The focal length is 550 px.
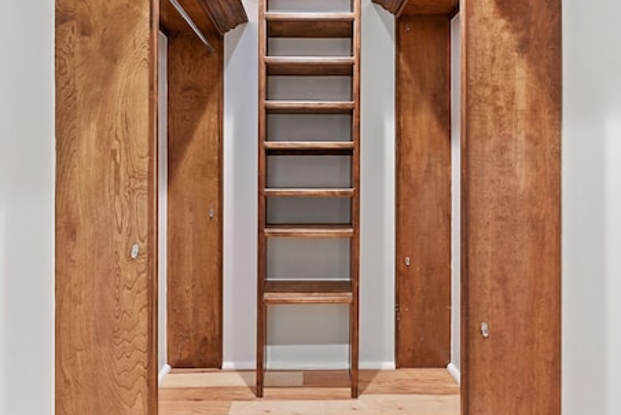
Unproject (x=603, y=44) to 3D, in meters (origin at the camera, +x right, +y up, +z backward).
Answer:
(0.74, 0.41, -1.36)

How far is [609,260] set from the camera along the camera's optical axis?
1.39m

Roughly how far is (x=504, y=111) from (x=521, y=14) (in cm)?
29

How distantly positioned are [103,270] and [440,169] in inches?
82.8

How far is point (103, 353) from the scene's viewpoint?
1639 millimetres

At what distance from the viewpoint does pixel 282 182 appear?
326 cm

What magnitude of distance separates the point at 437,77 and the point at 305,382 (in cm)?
189

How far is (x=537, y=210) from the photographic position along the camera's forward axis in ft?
5.23

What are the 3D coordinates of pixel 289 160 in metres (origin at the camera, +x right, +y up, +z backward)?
(-0.13, 0.28, -3.24)

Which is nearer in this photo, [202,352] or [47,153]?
[47,153]

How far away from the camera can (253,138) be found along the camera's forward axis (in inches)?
127

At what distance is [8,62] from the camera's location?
134 cm

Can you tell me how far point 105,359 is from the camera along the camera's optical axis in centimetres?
164

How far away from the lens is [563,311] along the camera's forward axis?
1604mm

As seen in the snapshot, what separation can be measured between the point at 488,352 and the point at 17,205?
1.36 meters

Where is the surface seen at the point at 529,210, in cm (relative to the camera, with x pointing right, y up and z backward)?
(64, -1, -159)

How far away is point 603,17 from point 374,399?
84.0 inches

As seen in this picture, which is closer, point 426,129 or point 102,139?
point 102,139

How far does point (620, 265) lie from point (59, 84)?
1.59 meters

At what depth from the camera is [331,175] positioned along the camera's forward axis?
3.26 metres
